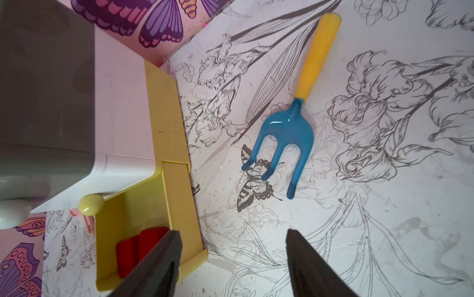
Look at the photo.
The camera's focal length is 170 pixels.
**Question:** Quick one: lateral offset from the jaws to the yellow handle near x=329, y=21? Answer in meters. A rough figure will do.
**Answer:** Right by 0.12 m

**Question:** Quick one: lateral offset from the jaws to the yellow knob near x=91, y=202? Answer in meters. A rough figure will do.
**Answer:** Left by 0.20 m

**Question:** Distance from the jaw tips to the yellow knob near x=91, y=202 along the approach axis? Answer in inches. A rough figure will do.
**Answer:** Approximately 4 in

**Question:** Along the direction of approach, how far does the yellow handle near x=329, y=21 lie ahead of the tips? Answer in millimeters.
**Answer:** Approximately 180 mm

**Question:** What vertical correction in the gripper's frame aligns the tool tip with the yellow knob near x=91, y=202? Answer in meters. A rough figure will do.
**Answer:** Down by 0.08 m

